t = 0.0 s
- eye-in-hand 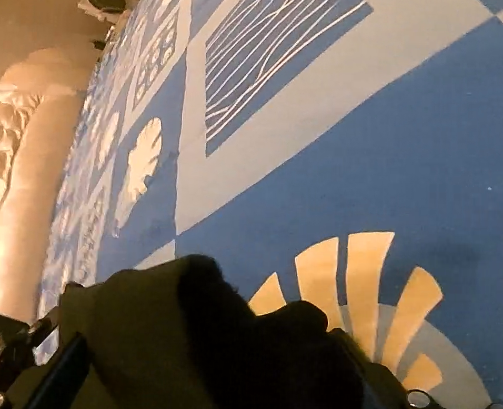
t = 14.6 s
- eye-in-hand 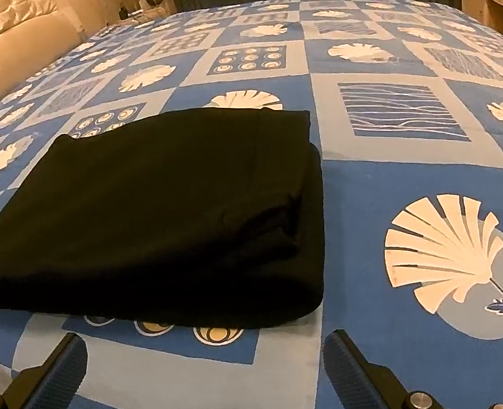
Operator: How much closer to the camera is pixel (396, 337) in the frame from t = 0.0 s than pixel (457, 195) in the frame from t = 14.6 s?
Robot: 17.1 centimetres.
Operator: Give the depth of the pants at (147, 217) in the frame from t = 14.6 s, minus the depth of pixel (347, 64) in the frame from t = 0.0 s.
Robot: 8.2 centimetres.
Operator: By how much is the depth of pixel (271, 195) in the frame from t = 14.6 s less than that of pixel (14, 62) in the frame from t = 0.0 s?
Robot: 138.0 centimetres.
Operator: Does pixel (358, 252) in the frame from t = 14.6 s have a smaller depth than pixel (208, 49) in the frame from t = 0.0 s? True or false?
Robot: True.
